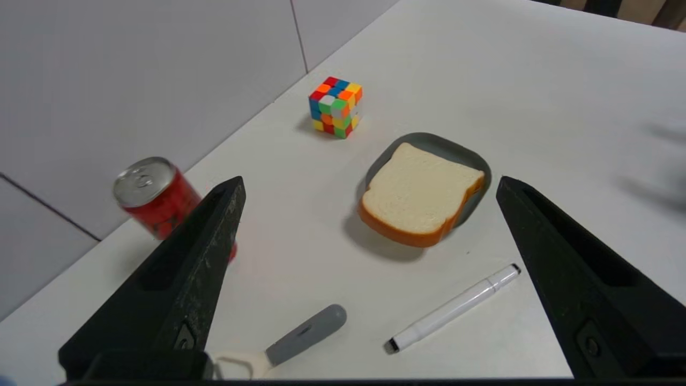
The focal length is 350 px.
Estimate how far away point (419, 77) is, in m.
0.558
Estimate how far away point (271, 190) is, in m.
0.459
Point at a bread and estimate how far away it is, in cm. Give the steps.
Position in the image: (422, 186)
Edges: (382, 167), (456, 220)
Size in pixels = √((456 − 382)² + (220 − 167)²) = 91 px
Actual size ≈ 10.4 cm
Distance from the camera = focal length × actual size / size in pixels = 350 × 10.4 / 91 = 40.0 cm
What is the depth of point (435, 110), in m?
0.509
